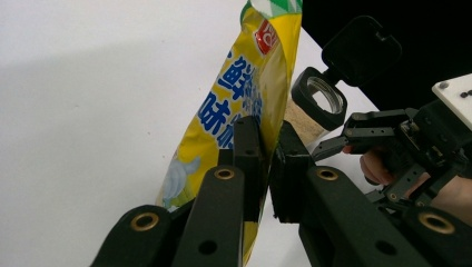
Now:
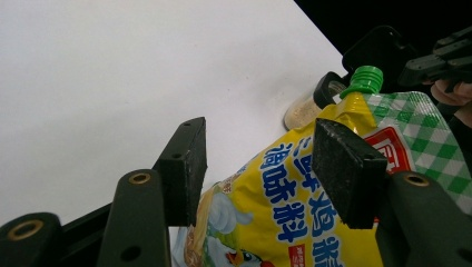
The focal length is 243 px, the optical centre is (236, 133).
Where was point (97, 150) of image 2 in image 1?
[35, 163]
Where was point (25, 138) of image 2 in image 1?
out of view
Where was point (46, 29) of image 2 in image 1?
out of view
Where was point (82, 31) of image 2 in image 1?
[23, 24]
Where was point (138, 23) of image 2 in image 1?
[95, 17]
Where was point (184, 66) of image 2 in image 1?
[148, 63]
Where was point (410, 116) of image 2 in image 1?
moved
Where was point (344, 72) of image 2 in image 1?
[324, 67]
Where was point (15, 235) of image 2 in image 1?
on the gripper
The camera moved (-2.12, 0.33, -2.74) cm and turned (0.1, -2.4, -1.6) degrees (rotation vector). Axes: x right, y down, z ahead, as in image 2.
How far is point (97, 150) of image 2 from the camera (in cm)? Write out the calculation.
In image 1: (35, 163)
Lens distortion: small
Corrected for the turn = (35, 163) rotated by (-0.1, 2.4, 1.6) degrees = (51, 157)
Parallax in x = 51 - 97 = -46 px
Pixels from centre = 51 - 236 = -185 px
Depth = (focal length * move right - pixels from centre * move ahead) / parallax = (243 * (-2.12) - (-185) * (-2.74)) / (-46) = (-515.16 - 506.9) / (-46) = -1022.06 / (-46) = 22.2 cm
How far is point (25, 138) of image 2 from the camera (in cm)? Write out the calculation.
In image 1: out of view, so can't triangulate
Depth ≈ 19.7 cm
